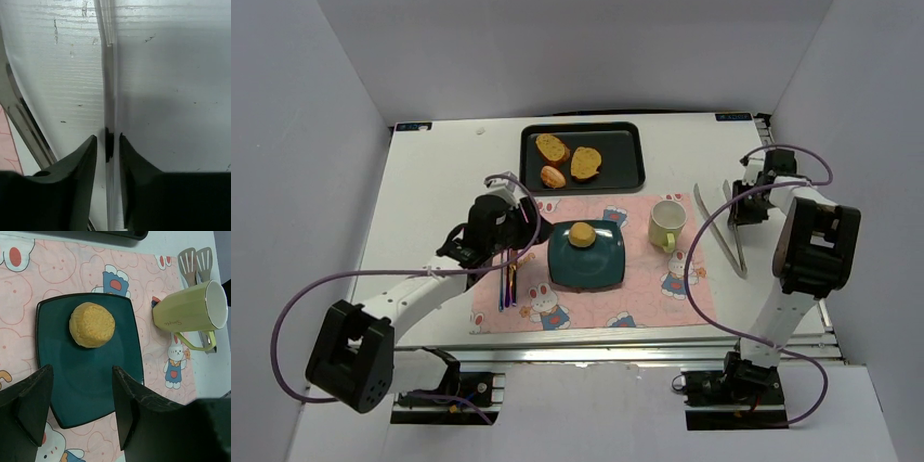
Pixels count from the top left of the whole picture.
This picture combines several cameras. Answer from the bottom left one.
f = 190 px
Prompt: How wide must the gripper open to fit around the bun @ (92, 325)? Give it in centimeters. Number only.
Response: 6.5

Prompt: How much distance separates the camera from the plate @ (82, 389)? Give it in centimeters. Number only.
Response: 27.2

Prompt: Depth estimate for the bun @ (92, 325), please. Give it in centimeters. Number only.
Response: 24.7

